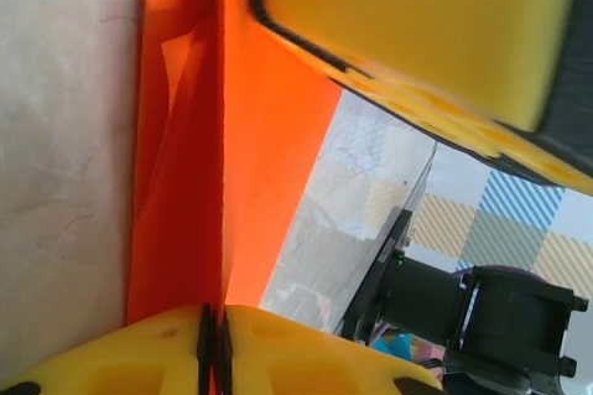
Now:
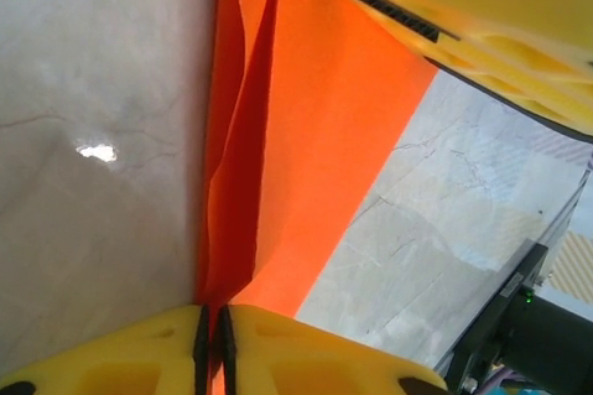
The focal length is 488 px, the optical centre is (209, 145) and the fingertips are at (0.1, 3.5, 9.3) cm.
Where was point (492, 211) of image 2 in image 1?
[370, 191]
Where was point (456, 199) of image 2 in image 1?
[343, 189]
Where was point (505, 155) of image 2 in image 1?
[379, 143]
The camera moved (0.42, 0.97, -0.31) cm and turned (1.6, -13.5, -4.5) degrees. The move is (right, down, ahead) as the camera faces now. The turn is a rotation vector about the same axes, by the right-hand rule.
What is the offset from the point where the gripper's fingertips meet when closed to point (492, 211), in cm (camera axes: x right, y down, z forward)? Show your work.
Match in image 1: (370, 191)
Lens distortion: small
With the camera's turn undone = (370, 191) rotated by (-1.6, 13.5, 4.5) degrees = (506, 230)
Parallax in y = 230 - 211 = 19 px
Pixels from centre = 230 - 145 = 85 px
Depth = (focal length × move down - pixels from centre × move ahead) / parallax = (488 × 0.97 - 85 × (-0.31)) / 19 = (473.36 - (-26.35)) / 19 = 499.71 / 19 = 26.3 cm
Right of the camera ≈ 15.4 cm
Down from the camera ≈ 3.6 cm
From the fingertips = (right, down, depth) - fingertips = (15.4, 3.6, 26.3) - (0.1, 3.5, 9.3) = (15.3, 0.1, 17.0) cm
Is that point where the fingertips would close? no
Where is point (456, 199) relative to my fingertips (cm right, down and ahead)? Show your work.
Match in image 1: (343, 189)
Lens distortion: small
With the camera's turn undone = (343, 189) rotated by (-1.6, 13.5, 4.5) degrees = (473, 224)
Parallax in y = 224 - 199 = 25 px
Pixels from centre = 224 - 145 = 79 px
Depth = (focal length × move down - pixels from centre × move ahead) / parallax = (488 × 0.97 - 79 × (-0.31)) / 25 = (473.36 - (-24.49)) / 25 = 497.85 / 25 = 19.9 cm
Right of the camera ≈ 10.2 cm
Down from the camera ≈ 2.3 cm
From the fingertips = (right, down, depth) - fingertips = (10.2, 2.3, 19.9) - (0.1, 3.5, 9.3) = (10.1, -1.2, 10.6) cm
Is that point where the fingertips would close? no
